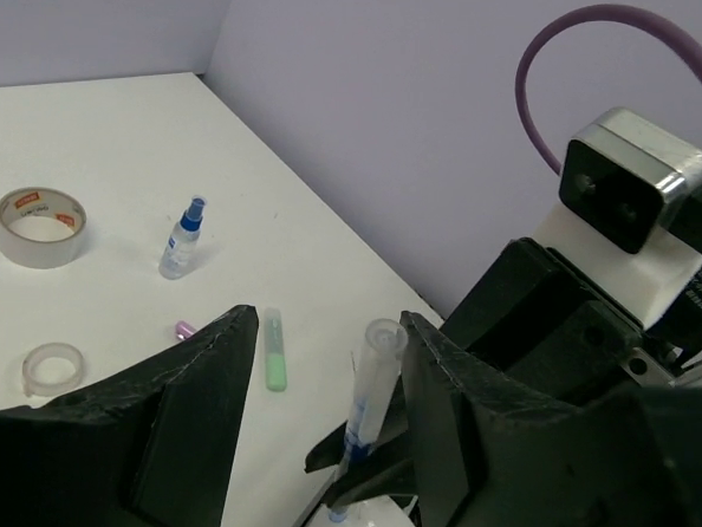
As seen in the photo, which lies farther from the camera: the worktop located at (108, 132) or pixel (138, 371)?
The worktop located at (108, 132).
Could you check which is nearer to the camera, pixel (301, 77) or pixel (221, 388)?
Pixel (221, 388).
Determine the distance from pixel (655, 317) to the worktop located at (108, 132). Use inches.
29.1 inches.
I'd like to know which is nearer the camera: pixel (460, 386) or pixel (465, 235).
Pixel (460, 386).
